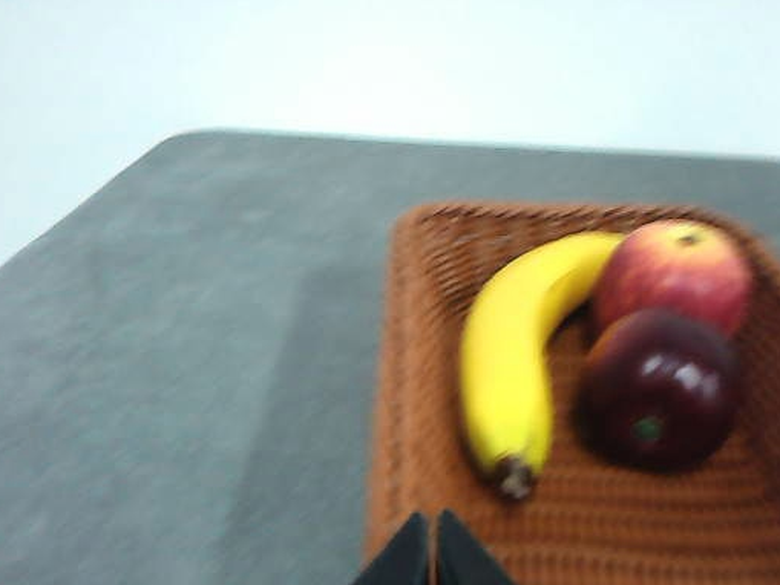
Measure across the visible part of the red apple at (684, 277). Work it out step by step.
Real size ≈ 6.9 cm
Endpoints: (602, 273), (753, 281)
Size in pixels = √((753 − 602)² + (281 − 273)²) = 151 px
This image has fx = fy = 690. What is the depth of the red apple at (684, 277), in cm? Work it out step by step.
Distance from the camera = focal length × real size ÷ size in pixels = 690 × 6.9 ÷ 151 = 31.5 cm
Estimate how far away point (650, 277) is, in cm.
31.4
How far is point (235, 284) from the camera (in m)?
0.428
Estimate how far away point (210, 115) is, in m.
0.674
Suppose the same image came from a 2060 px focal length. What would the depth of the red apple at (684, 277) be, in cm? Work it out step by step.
Distance from the camera = focal length × real size ÷ size in pixels = 2060 × 6.9 ÷ 151 = 94.1 cm
